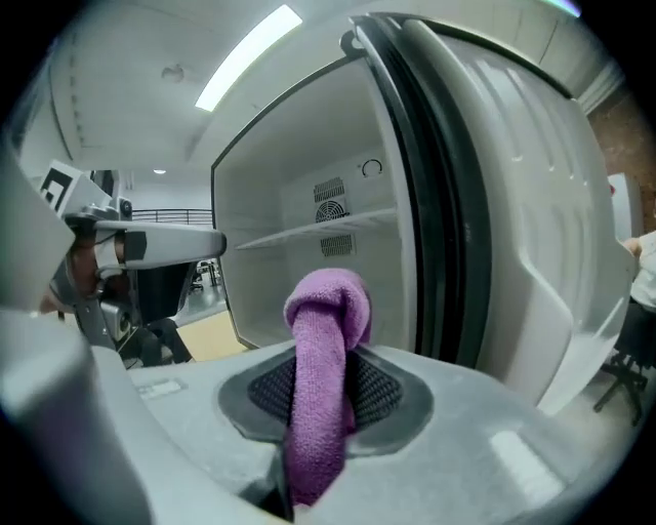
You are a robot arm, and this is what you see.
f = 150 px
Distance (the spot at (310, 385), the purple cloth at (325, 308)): 4.3 cm.
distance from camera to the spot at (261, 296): 39.1 cm.
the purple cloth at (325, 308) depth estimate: 7.7 cm.
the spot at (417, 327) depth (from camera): 12.3 cm.
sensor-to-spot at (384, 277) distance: 33.8 cm.
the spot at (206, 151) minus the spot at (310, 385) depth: 173.8 cm.
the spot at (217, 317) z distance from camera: 58.8 cm.
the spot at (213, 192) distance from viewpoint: 29.3 cm.
